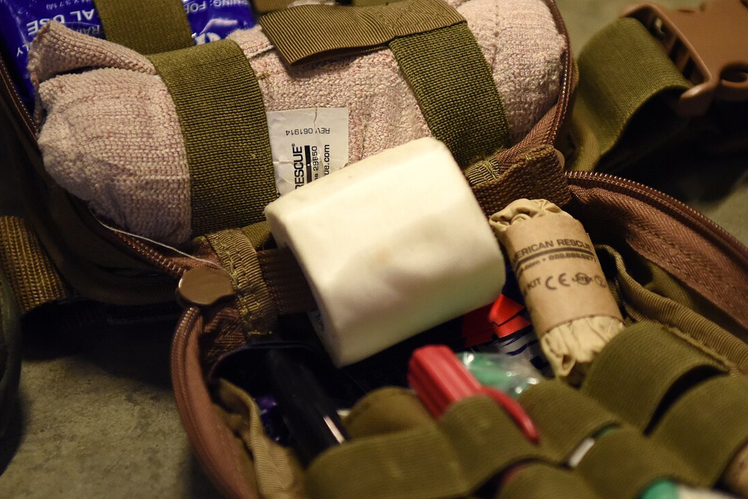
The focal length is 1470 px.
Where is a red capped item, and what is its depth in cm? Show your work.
Pixel: (456, 386)
Edge pixels: (409, 362), (537, 429)
Apparent size = √((537 - 409)² + (429 - 362)²) = 144 px
Physical size ≈ 3.5 cm
Distance from the camera = focal length × physical size / apparent size = 1470 × 3.5 / 144 = 35.7 cm
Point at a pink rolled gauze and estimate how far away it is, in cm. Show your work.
Pixel: (144, 127)
Edge pixels: (41, 144), (559, 49)
Apparent size = √((559 - 41)² + (144 - 49)²) = 527 px
Physical size ≈ 14.2 cm
Distance from the camera = focal length × physical size / apparent size = 1470 × 14.2 / 527 = 39.6 cm
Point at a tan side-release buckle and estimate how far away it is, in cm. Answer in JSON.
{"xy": [727, 57], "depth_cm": 44.7}
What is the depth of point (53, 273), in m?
0.42
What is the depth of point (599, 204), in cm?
39.6
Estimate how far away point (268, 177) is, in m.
0.39
